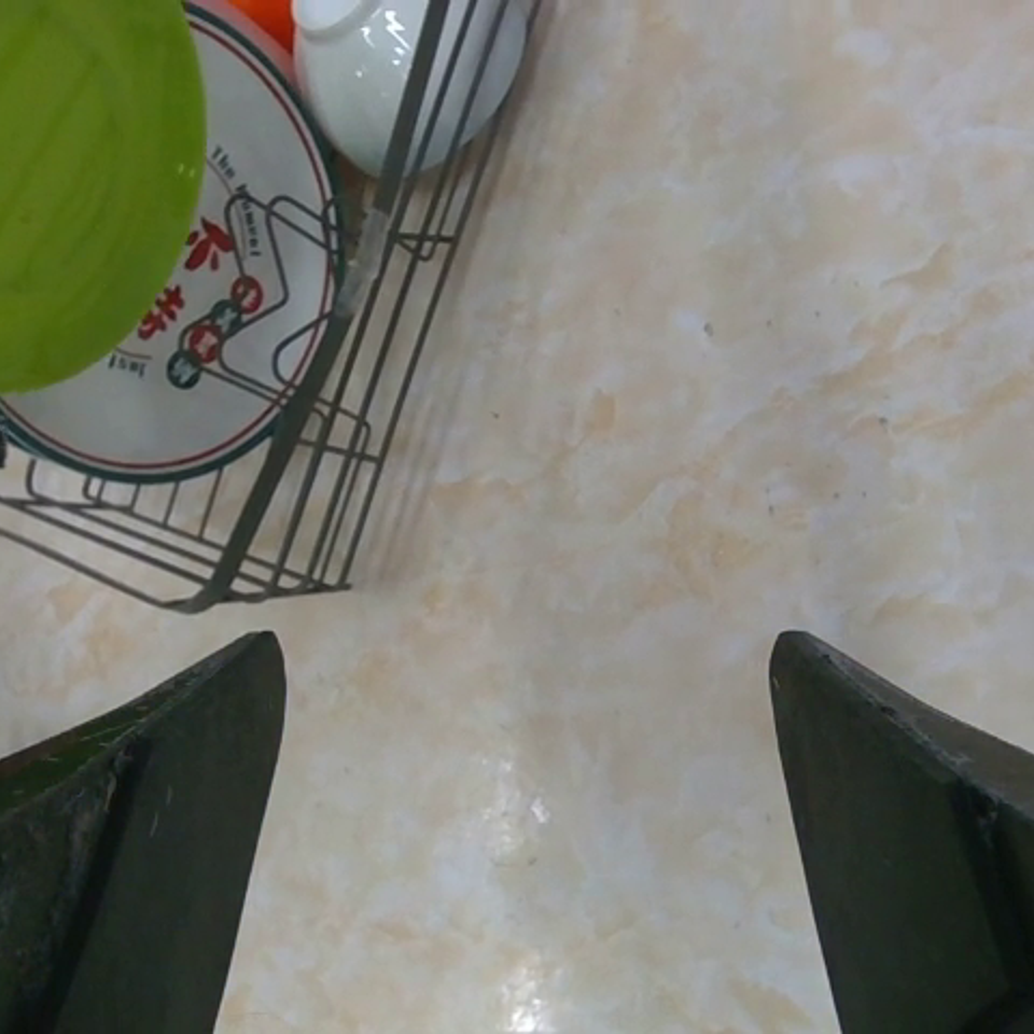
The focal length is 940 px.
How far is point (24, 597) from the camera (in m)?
0.565
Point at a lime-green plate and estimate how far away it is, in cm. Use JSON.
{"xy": [52, 85], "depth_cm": 29.0}
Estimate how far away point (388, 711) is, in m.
0.424
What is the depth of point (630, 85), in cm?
43.6
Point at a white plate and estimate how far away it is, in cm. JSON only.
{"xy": [160, 414], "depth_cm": 41.9}
